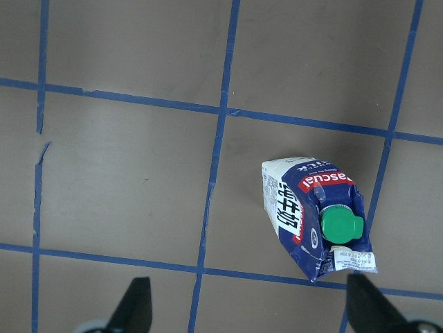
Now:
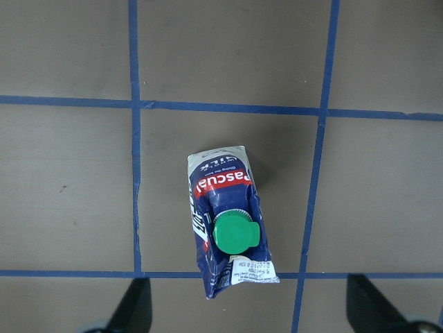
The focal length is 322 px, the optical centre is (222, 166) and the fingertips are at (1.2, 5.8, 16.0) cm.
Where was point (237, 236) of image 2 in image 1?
[342, 227]
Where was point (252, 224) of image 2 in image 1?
[357, 218]
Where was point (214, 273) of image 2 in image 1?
[320, 258]
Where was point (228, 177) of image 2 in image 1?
[332, 176]
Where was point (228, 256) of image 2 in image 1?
[331, 246]
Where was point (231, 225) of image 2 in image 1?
[338, 217]
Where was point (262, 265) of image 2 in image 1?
[363, 255]
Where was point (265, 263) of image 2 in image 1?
[366, 254]
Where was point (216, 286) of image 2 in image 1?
[319, 270]
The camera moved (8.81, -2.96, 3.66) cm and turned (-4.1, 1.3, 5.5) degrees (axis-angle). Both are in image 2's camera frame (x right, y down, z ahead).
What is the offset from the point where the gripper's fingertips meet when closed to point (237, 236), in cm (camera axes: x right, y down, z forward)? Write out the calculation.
In image 1: (342, 227)
Lens distortion: small
Without the rotation = (342, 227) rotated by (4.1, -1.3, -5.5) degrees = (337, 192)
Disparity in x = 337 − 237 = 100 px
Pixels from centre = 337 − 222 = 115 px
Depth = (focal length × move right − pixels from centre × move ahead) ÷ disparity = (322 × 8.81 − 115 × 3.66) ÷ 100 = (2836.82 − 420.9) ÷ 100 = 2415.92 ÷ 100 = 24.2 cm
Right of the camera = (x − centre x) × depth ÷ focal length = (237 − 222) × 24.2 ÷ 322 = 1.1 cm
Down from the camera = (y − centre y) × depth ÷ focal length = (236 − 166) × 24.2 ÷ 322 = 5.3 cm
Offset = (right, down, depth) − fingertips = (1.1, 5.3, 24.2) − (1.2, 5.8, 16.0) = (-0.1, -0.5, 8.2) cm
Would closing now pinch that exact spot? no
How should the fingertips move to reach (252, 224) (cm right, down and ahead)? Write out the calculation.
In image 1: (357, 218)
Lens distortion: small
Without the rotation = (357, 218) rotated by (4.1, -1.3, -5.5) degrees = (351, 182)
Disparity in x = 351 − 252 = 99 px
Pixels from centre = 351 − 222 = 129 px
Depth = (focal length × move right − pixels from centre × move ahead) ÷ disparity = (322 × 8.81 − 129 × 3.66) ÷ 99 = (2836.82 − 472.14) ÷ 99 = 2364.68 ÷ 99 = 23.9 cm
Right of the camera = (x − centre x) × depth ÷ focal length = (252 − 222) × 23.9 ÷ 322 = 2.2 cm
Down from the camera = (y − centre y) × depth ÷ focal length = (224 − 166) × 23.9 ÷ 322 = 4.3 cm
Offset = (right, down, depth) − fingertips = (2.2, 4.3, 23.9) − (1.2, 5.8, 16.0) = (1.0, -1.5, 7.9) cm
Would closing now pinch that exact spot? no
